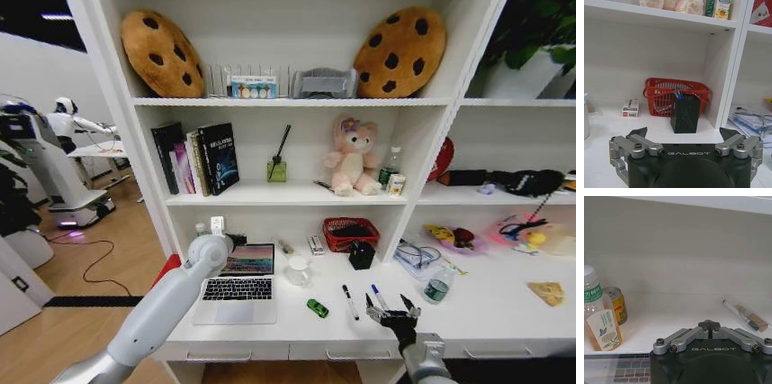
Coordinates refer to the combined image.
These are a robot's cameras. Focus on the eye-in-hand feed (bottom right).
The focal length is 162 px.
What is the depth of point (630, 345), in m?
0.371
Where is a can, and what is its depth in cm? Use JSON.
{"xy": [618, 304], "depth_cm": 37.4}
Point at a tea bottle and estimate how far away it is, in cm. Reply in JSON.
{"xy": [590, 306], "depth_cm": 27.5}
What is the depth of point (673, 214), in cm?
40.6
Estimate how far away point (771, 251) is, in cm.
49.0
